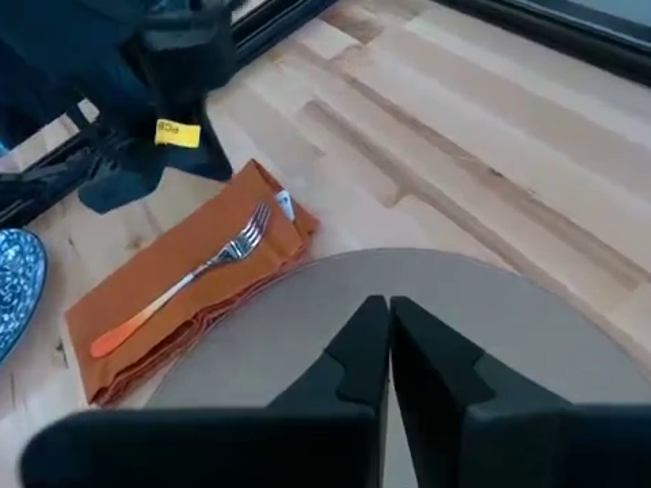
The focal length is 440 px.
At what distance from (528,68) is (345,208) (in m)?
0.221

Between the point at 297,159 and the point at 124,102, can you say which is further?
the point at 297,159

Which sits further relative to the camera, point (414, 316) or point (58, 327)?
point (58, 327)

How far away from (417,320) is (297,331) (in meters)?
0.264

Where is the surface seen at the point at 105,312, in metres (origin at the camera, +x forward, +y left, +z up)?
(0.409, 0.198, -0.062)

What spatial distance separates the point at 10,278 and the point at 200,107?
314 mm

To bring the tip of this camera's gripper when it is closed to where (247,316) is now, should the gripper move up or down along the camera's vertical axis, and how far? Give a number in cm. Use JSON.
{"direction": "down", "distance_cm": 4.1}

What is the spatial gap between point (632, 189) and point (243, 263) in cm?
30.9

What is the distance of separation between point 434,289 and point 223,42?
0.222m

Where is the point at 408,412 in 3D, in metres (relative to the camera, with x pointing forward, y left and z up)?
(0.088, -0.017, -0.034)

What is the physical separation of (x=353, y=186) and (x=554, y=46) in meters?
0.237

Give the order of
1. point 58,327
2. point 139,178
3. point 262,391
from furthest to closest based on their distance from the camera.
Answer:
point 58,327 → point 262,391 → point 139,178

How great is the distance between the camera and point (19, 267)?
19.12 inches

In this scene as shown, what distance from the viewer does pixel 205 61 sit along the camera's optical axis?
28.6 centimetres

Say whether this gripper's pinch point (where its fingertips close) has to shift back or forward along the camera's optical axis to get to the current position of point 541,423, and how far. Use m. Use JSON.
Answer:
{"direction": "back", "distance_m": 0.067}

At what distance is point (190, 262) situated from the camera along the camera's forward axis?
0.403 meters

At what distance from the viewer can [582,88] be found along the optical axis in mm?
371

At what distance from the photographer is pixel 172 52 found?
0.905 feet

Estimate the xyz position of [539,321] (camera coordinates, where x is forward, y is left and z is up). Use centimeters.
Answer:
(28.3, -14.1, -5.1)

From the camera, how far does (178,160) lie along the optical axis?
356mm

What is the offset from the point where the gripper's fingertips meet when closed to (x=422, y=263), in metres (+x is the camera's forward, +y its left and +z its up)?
(0.228, -0.058, 0.003)

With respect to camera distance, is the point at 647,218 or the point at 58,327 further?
the point at 58,327

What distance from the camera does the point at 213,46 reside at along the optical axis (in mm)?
282

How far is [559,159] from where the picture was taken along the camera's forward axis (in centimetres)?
34.3

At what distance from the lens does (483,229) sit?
1.095 ft

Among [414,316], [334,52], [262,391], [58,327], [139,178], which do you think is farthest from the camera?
[334,52]

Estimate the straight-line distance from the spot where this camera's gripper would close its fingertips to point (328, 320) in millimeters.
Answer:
235
